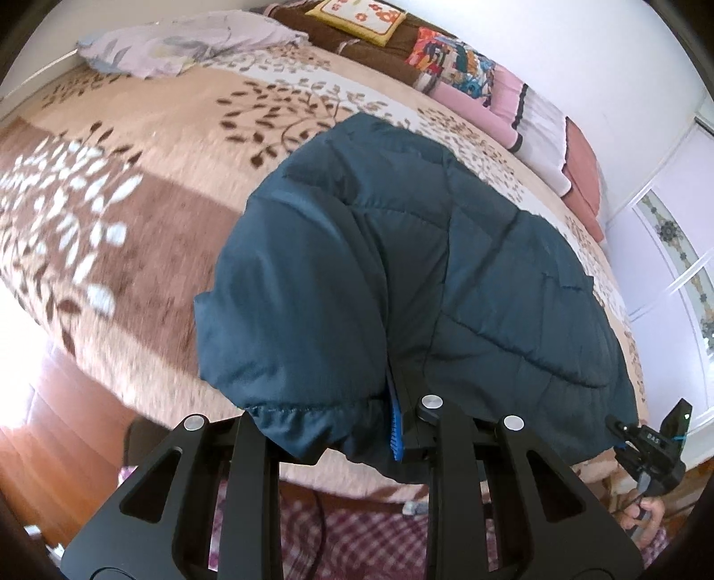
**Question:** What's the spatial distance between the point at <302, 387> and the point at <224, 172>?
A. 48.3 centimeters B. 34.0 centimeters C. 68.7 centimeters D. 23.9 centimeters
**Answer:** D.

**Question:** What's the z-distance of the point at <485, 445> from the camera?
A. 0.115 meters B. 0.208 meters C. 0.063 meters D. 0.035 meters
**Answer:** C.

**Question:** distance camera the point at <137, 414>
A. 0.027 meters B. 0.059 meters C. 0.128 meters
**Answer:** C.

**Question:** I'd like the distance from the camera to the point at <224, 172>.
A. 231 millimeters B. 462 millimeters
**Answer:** A.

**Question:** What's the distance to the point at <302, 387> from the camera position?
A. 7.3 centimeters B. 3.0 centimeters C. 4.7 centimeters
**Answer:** A.

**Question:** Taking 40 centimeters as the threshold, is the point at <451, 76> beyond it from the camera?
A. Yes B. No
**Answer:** A.

